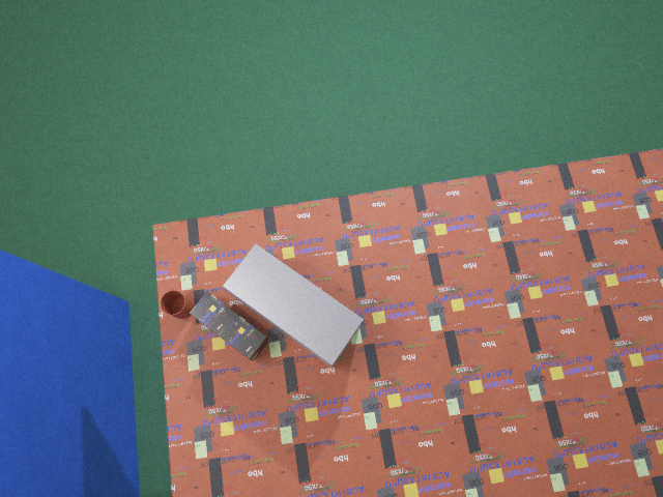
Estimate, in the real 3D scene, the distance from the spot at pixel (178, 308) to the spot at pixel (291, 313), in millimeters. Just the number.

284

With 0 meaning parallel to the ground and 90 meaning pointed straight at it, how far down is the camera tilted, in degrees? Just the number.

75

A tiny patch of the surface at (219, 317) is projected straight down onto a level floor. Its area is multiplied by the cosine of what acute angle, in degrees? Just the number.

0

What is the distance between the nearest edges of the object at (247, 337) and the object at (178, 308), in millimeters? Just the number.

12

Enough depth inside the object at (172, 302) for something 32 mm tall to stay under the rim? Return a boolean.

true

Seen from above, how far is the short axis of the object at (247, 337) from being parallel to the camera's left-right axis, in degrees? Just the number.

54

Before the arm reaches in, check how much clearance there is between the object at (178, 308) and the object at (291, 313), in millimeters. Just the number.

88

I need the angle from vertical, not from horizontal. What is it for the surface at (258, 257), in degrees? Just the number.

90

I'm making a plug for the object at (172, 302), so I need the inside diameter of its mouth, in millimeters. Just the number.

48

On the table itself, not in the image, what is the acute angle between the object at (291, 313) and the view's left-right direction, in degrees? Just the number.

35

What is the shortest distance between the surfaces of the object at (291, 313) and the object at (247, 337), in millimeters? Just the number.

24

